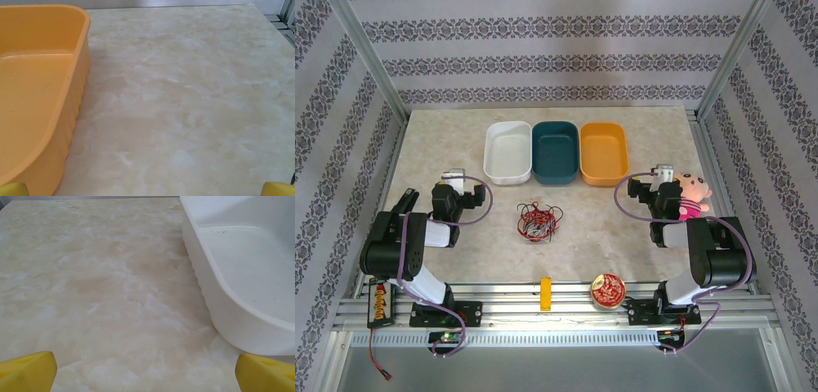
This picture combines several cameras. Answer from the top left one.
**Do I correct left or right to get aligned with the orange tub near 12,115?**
left

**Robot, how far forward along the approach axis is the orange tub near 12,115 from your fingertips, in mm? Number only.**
141

